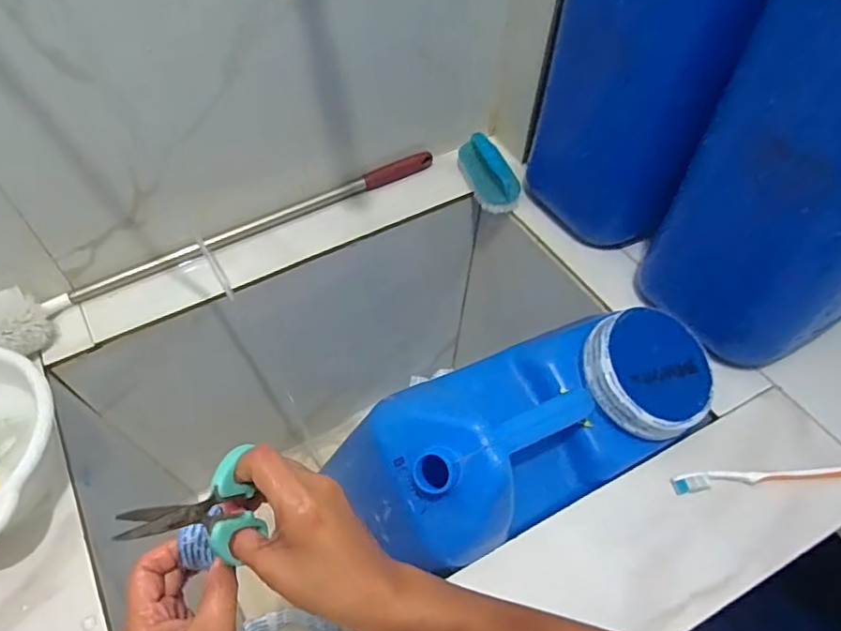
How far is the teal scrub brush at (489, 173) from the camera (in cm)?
73.7
